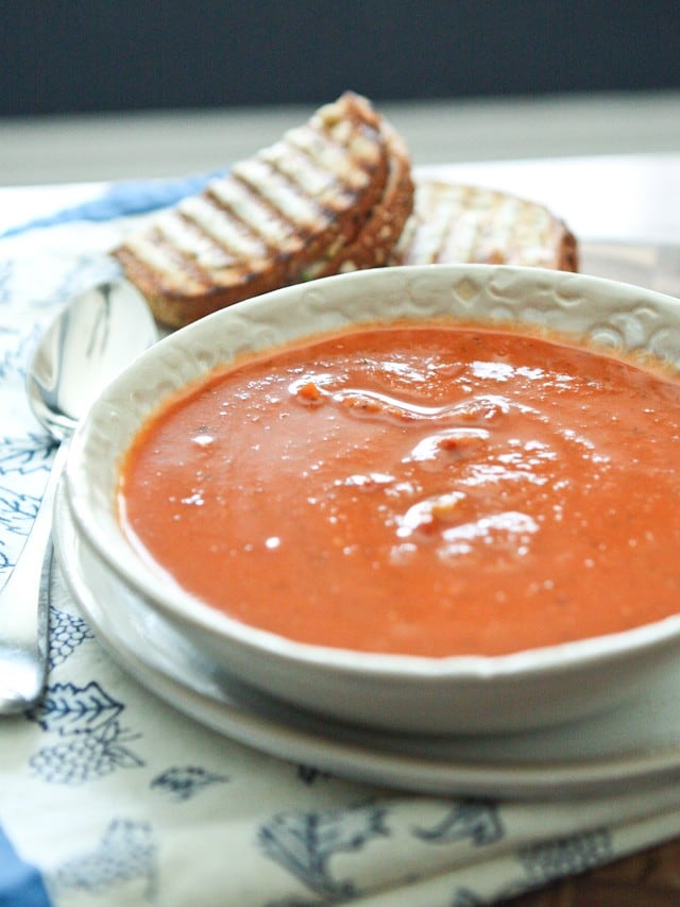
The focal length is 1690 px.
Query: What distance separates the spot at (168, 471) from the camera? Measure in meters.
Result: 0.410 meters, roughly.
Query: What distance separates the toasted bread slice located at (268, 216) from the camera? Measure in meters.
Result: 0.576 meters, roughly.
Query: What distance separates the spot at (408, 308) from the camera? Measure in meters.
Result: 0.470 meters, roughly.
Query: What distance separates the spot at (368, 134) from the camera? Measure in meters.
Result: 0.587 meters, roughly.
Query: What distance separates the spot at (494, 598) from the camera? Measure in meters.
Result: 0.367 meters, roughly.
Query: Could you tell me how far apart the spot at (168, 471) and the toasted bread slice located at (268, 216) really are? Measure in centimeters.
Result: Just about 18.7 centimeters.
